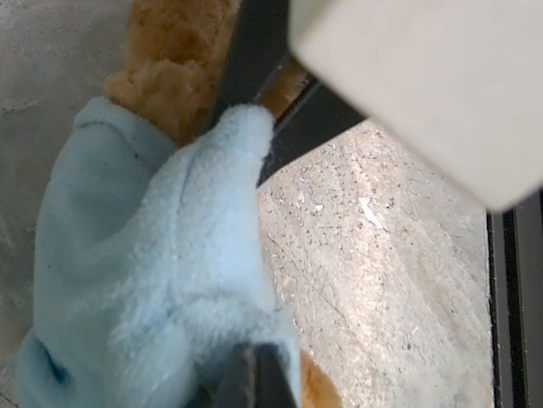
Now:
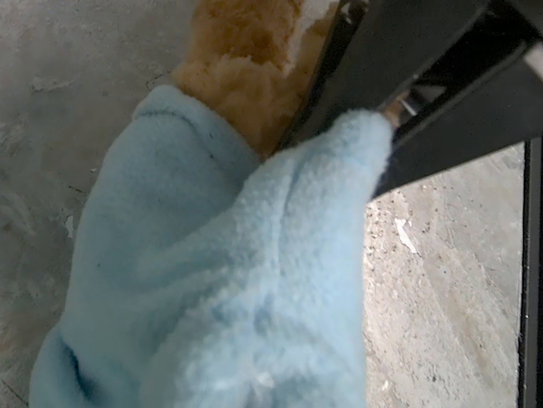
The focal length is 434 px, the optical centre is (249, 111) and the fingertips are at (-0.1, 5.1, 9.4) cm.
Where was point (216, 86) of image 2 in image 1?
[138, 92]
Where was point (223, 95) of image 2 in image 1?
[145, 99]
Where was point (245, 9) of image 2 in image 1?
[170, 13]
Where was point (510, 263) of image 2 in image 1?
[475, 229]
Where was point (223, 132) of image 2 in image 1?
[145, 133]
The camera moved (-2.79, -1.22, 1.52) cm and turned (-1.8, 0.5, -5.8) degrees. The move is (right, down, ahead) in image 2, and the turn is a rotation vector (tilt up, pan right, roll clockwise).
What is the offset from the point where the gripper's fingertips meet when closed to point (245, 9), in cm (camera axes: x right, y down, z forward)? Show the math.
Match in image 1: (170, 13)
Lens distortion: small
Corrected for the turn = (170, 13) rotated by (1.8, -0.5, 5.8) degrees = (177, -9)
Parallax in x = 177 - 245 = -68 px
Pixels from centre = 177 - 249 = -72 px
Depth = (focal length · move right - pixels from centre · move ahead) / parallax = (434 · (-2.79) - (-72) · 1.52) / (-68) = (-1210.86 - (-109.44)) / (-68) = -1101.42 / (-68) = 16.2 cm
Right of the camera ≈ -0.1 cm
Down from the camera ≈ -3.6 cm
Offset = (right, down, depth) - fingertips = (-0.1, -3.6, 16.2) - (-0.1, 5.1, 9.4) = (0.0, -8.7, 6.8) cm
Between the fingers? no
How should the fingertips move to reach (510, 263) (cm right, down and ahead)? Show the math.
Match in image 1: (475, 229)
Lens distortion: small
Corrected for the turn = (475, 229) rotated by (1.8, -0.5, 5.8) degrees = (456, 236)
Parallax in x = 456 - 510 = -54 px
Pixels from centre = 456 - 249 = 207 px
Depth = (focal length · move right - pixels from centre · move ahead) / parallax = (434 · (-2.79) - 207 · 1.52) / (-54) = (-1210.86 - 314.64) / (-54) = -1525.5 / (-54) = 28.2 cm
Right of the camera ≈ 17.1 cm
Down from the camera ≈ 9.2 cm
Offset = (right, down, depth) - fingertips = (17.1, 9.2, 28.2) - (-0.1, 5.1, 9.4) = (17.2, 4.1, 18.8) cm
Between the fingers? no
